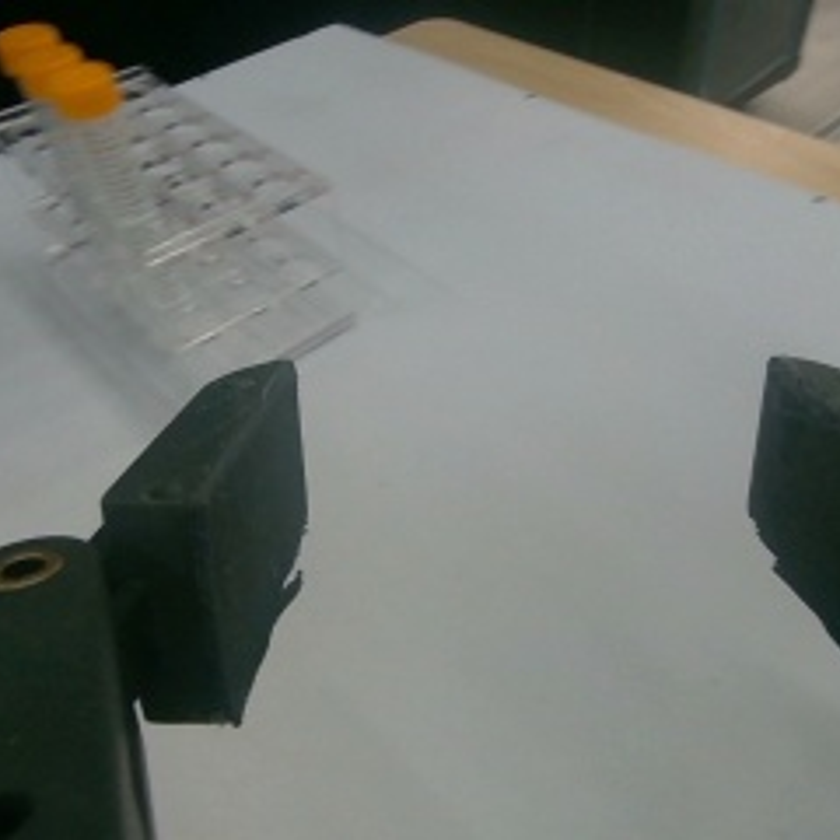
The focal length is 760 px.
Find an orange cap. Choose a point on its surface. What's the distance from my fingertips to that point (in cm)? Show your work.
Where the fingertips would meet: at (535, 464), depth ≈ 11.2 cm
Orange cap: at (82, 89), depth ≈ 24.4 cm
Forward = object depth − fingertip depth = 24.4 − 11.2 = 13.2 cm
Right of the fingertips ≈ -13.5 cm
Down from the fingertips ≈ -11.3 cm
Total distance = √(forward² + right² + down²) = √(13.2² + (-13.5)² + (-11.3)²) = 22.0 cm
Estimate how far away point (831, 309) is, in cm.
34.0
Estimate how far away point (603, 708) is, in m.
0.22
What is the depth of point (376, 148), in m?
0.46
